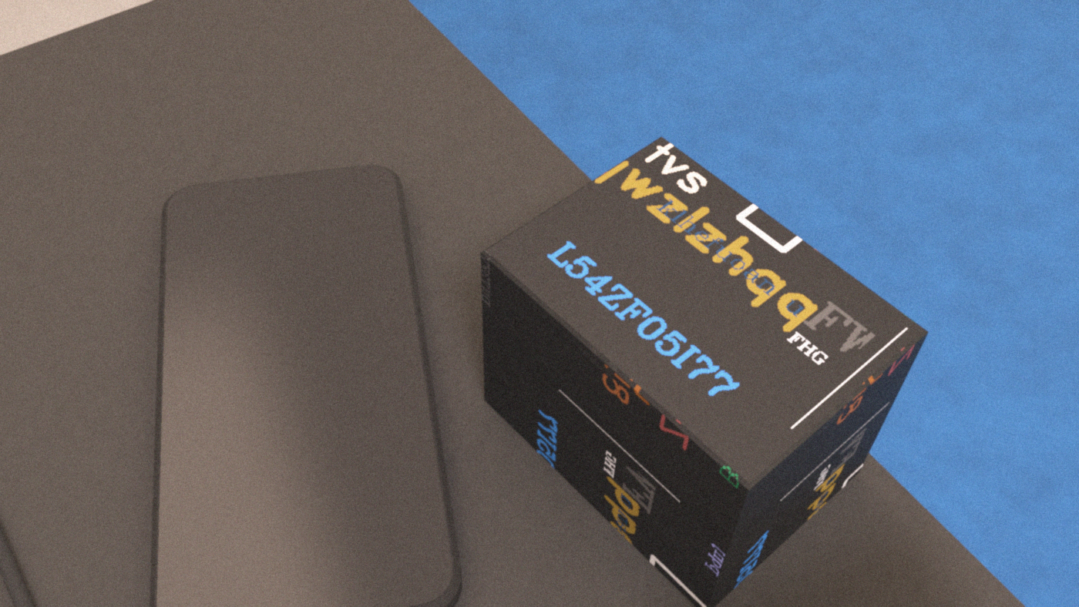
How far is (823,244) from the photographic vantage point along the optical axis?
1355 millimetres

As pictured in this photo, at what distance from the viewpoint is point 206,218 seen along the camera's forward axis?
31.6cm

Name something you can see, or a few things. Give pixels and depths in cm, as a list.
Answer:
- box [688, 364]: 22.5 cm

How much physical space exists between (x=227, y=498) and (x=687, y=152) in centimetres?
124.2

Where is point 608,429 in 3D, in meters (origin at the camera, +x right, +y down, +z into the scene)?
(0.015, 0.027, 0.241)

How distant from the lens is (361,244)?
1.022 feet

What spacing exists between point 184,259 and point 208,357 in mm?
35

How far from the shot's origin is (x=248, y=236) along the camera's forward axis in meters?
0.312

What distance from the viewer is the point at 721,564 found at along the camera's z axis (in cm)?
23.3

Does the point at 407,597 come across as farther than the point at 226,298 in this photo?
No

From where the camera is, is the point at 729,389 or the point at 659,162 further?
the point at 659,162

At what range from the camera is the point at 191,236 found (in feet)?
1.023

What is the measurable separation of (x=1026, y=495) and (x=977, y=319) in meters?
0.230

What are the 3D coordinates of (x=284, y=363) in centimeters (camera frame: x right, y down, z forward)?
(-6.5, 1.5, 28.6)

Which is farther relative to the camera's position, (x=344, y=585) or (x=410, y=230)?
(x=410, y=230)

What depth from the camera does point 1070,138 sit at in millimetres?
1484

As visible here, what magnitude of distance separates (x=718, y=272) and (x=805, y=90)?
4.470 feet

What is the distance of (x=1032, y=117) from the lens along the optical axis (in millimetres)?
1508
